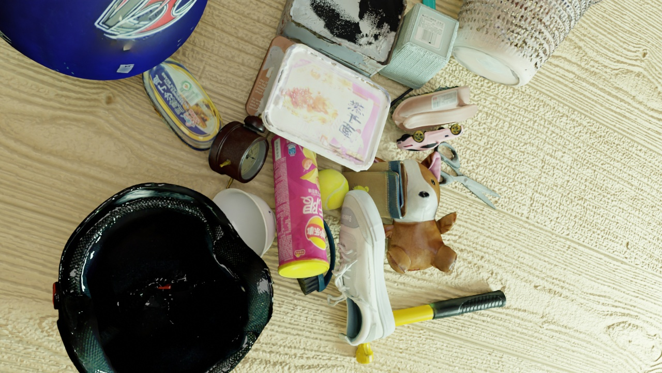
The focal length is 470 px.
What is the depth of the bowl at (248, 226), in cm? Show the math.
Edge pixels: (223, 189), (269, 248)
Physical span across the view: about 11.2 cm
Span in pixels = sqrt((269 - 223)^2 + (248 - 189)^2) = 75 px
Distance from the camera = focal length * physical span / span in pixels = 470 * 11.2 / 75 = 70.2 cm
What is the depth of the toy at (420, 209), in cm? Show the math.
Edge pixels: (433, 152), (435, 267)
Physical span across the view: about 19.1 cm
Span in pixels = sqrt((435 - 433)^2 + (267 - 152)^2) = 115 px
Distance from the camera = focal length * physical span / span in pixels = 470 * 19.1 / 115 = 78.1 cm
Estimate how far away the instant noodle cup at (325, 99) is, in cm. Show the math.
Edge pixels: (273, 81), (382, 132)
Physical span across the view: about 17.4 cm
Span in pixels = sqrt((382 - 273)^2 + (132 - 81)^2) = 120 px
Distance from the camera = focal length * physical span / span in pixels = 470 * 17.4 / 120 = 68.1 cm
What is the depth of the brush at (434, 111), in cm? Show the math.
Edge pixels: (393, 120), (475, 104)
Physical span across the view: about 14.2 cm
Span in pixels = sqrt((475 - 393)^2 + (120 - 104)^2) = 84 px
Distance from the camera = focal length * physical span / span in pixels = 470 * 14.2 / 84 = 79.5 cm
